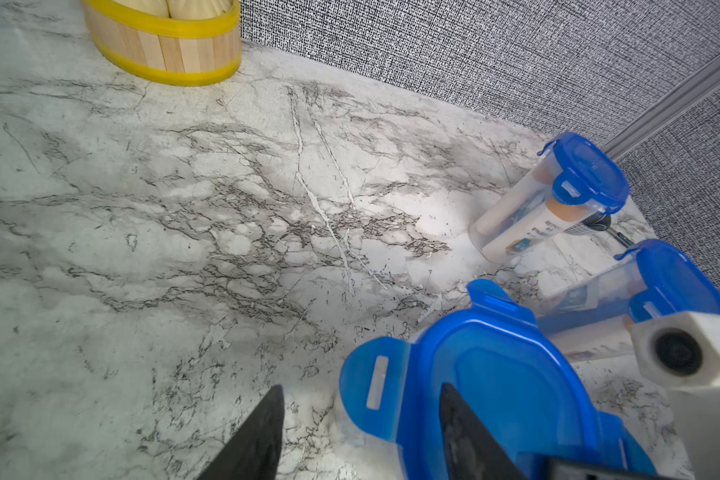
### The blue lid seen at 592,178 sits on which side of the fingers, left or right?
Right.

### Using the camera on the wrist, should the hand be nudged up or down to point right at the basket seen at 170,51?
Up.

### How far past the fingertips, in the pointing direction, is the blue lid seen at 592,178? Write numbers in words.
One hundred eighty-three millimetres.

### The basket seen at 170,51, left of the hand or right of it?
Left.

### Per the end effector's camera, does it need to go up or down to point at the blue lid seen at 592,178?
Up.

